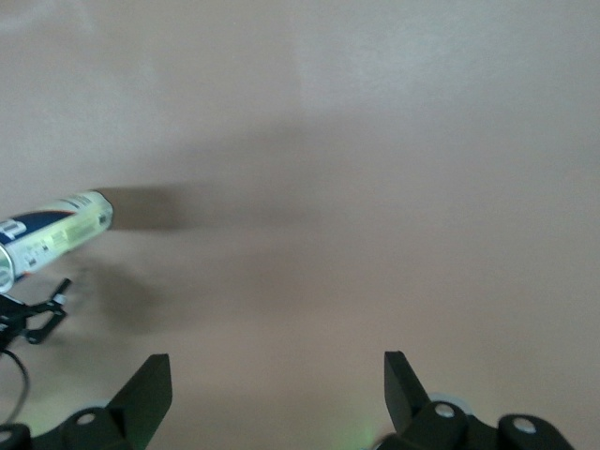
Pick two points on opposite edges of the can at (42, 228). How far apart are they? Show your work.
Physical size ≈ 6.7 cm
Opposite edges: (32, 211), (59, 256)
Apparent size = sqrt((59 - 32)^2 + (256 - 211)^2) = 52 px
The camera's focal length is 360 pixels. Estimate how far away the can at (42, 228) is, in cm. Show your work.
Depth = focal length * physical size / apparent size = 360 * 6.7 / 52 = 46.4 cm
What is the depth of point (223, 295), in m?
0.636
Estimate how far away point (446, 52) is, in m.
0.474
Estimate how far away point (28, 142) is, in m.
0.568
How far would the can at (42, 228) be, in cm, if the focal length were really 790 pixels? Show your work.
Depth = focal length * physical size / apparent size = 790 * 6.7 / 52 = 101.8 cm
